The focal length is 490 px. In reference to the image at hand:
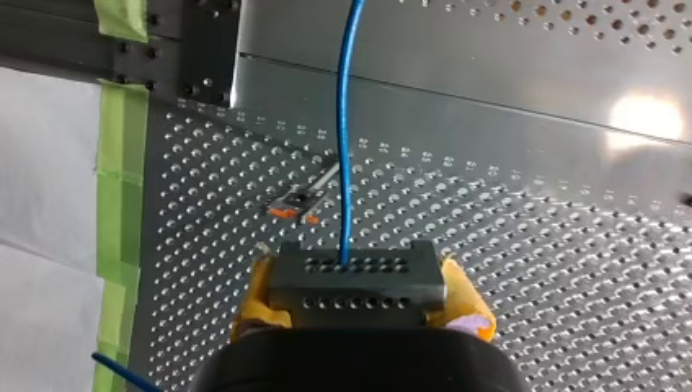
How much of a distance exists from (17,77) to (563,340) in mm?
603

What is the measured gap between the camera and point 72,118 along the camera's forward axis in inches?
19.71

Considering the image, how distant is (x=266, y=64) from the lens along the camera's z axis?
44.9 cm

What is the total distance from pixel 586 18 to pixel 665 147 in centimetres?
12.6

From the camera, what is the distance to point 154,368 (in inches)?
22.58

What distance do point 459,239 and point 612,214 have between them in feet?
0.437

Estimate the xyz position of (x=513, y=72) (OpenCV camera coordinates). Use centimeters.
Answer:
(13.9, -11.5, 41.4)

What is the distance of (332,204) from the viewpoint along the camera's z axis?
48.0 centimetres

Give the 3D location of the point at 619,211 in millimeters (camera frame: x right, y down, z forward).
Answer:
(237, 1, 432)

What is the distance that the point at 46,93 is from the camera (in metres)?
0.498

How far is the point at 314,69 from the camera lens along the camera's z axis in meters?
0.445

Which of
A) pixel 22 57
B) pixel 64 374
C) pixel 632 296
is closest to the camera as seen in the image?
pixel 632 296

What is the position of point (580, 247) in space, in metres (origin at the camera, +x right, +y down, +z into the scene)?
(0.210, 0.034, 0.447)

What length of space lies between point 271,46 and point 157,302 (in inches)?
12.03

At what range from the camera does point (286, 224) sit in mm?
491

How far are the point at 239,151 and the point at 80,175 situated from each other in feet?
0.591

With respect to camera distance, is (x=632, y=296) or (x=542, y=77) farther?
(x=632, y=296)

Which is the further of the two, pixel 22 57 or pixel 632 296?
pixel 22 57

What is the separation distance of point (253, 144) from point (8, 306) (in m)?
0.388

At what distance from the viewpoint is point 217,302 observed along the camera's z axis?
53.3 cm

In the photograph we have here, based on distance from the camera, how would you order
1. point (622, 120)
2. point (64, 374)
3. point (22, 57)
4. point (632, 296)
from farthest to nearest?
point (64, 374), point (22, 57), point (632, 296), point (622, 120)

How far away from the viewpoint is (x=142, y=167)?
1.645ft
